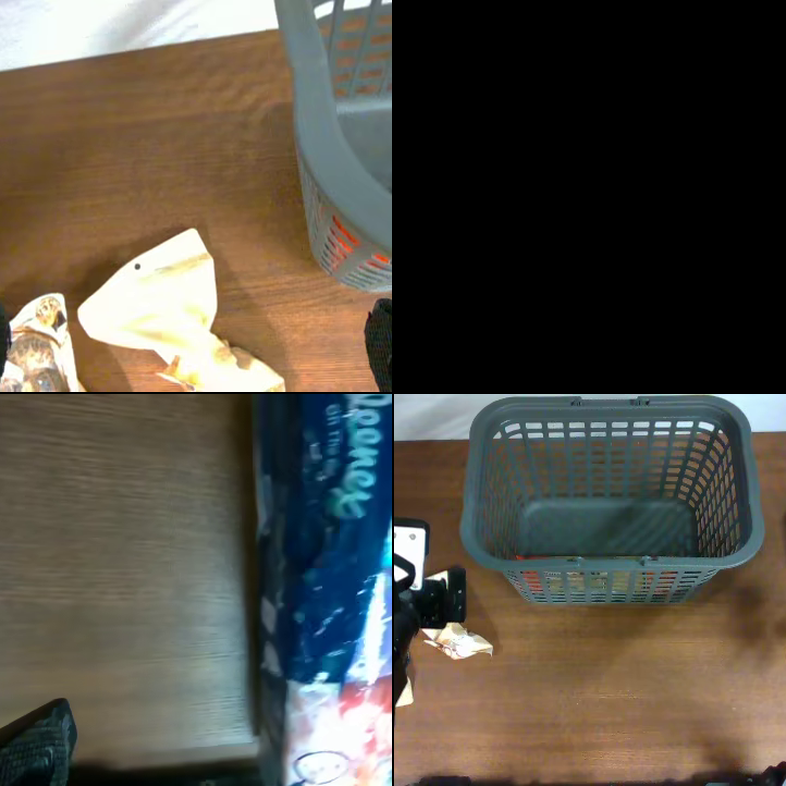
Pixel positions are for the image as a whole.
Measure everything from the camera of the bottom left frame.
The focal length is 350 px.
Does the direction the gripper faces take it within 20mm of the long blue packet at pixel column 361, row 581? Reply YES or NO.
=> NO
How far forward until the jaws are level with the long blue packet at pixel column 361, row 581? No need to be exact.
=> approx. 4cm
